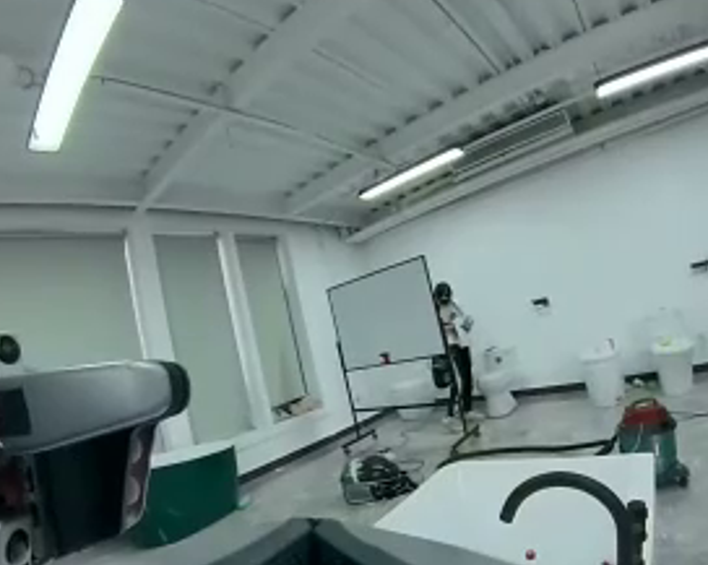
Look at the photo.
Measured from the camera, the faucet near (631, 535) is 453 millimeters away.
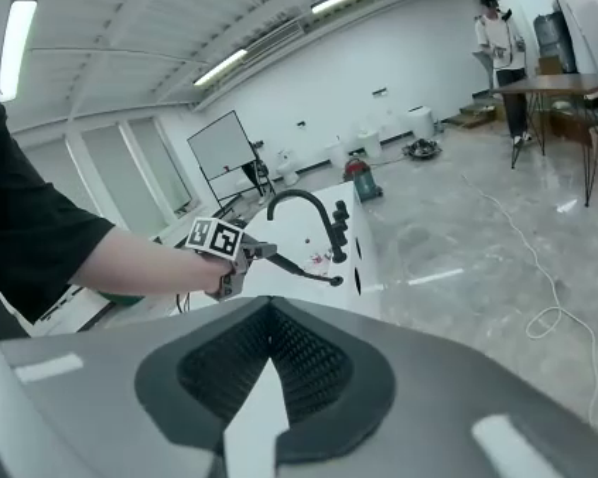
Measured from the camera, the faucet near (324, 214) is 700 millimeters away.
